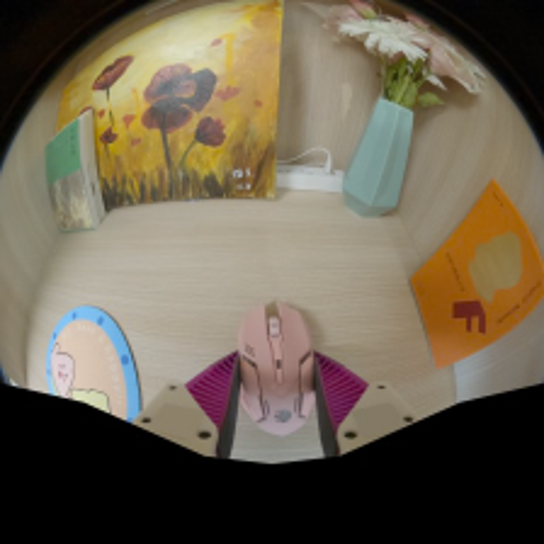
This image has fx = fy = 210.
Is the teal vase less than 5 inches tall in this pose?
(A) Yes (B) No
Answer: (B) No
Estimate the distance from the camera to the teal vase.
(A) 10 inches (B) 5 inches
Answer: (A) 10 inches
